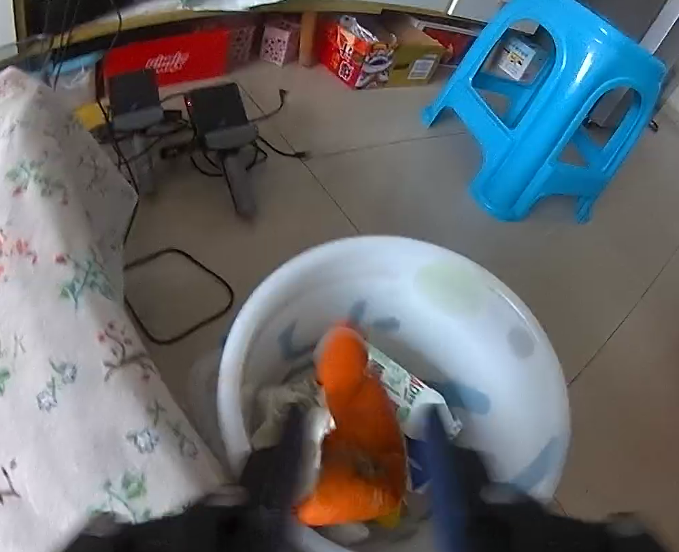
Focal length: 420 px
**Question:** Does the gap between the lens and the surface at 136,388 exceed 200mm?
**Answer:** no

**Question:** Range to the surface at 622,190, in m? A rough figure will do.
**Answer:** roughly 1.13m

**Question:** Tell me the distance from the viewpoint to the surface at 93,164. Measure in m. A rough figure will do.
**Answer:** roughly 0.35m

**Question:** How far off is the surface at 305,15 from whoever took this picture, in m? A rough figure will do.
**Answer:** roughly 0.83m

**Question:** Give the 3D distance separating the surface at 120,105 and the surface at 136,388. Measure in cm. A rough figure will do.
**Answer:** roughly 58cm

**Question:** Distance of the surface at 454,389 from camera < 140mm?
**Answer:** no

